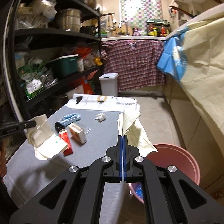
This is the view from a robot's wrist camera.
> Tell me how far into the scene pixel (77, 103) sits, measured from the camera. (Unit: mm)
Approximately 658 millimeters.
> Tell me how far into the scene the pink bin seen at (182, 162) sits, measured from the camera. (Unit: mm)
Approximately 312 millimeters.
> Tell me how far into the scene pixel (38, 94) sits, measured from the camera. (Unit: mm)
Approximately 462 millimeters.
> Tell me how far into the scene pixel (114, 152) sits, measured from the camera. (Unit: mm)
Approximately 92 millimeters.
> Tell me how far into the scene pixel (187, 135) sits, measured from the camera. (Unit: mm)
Approximately 507 millimeters.
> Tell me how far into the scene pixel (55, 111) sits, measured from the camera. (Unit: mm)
Approximately 720 millimeters.
